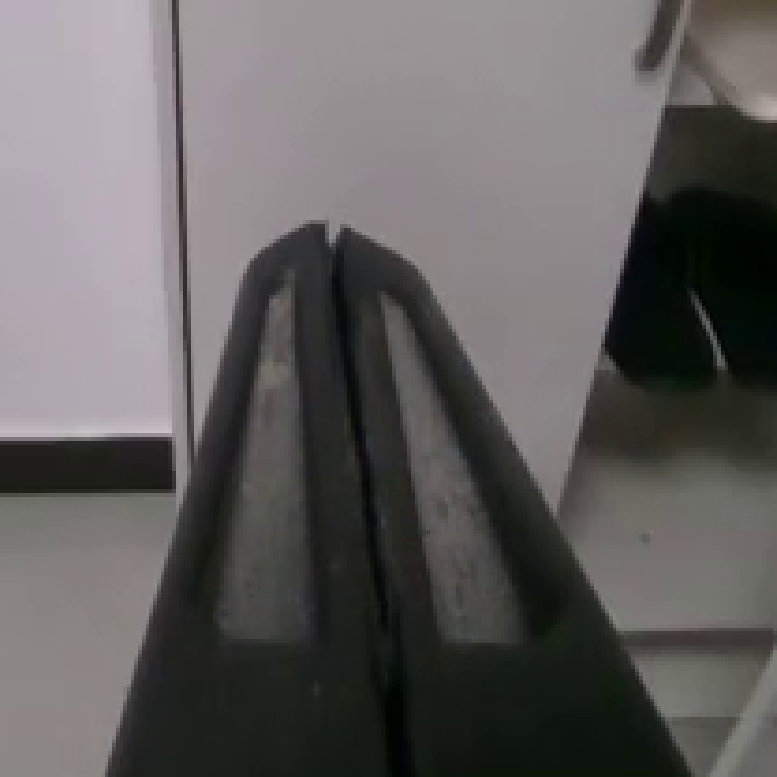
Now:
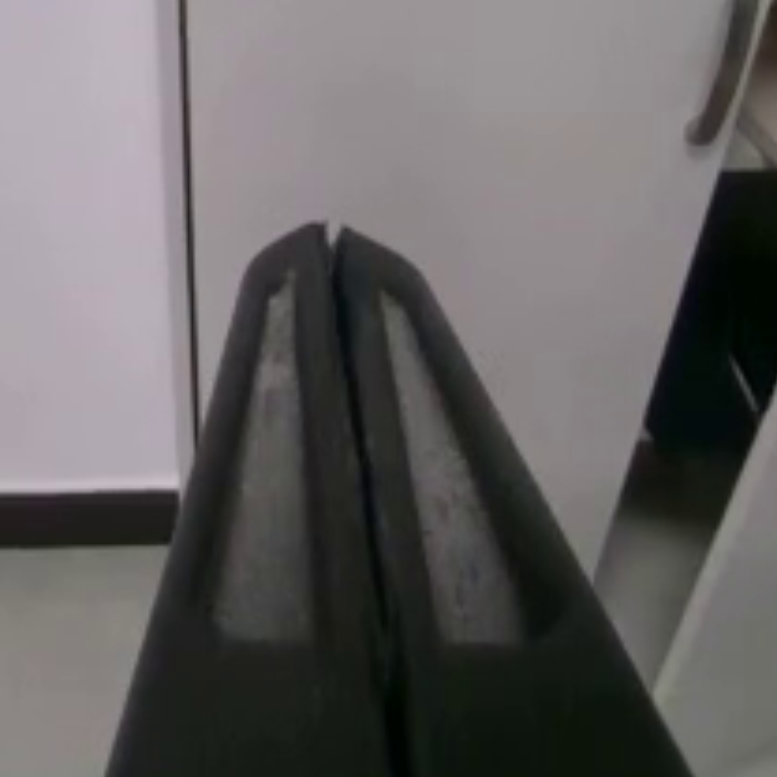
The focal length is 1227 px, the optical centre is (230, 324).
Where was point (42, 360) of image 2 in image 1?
[44, 307]
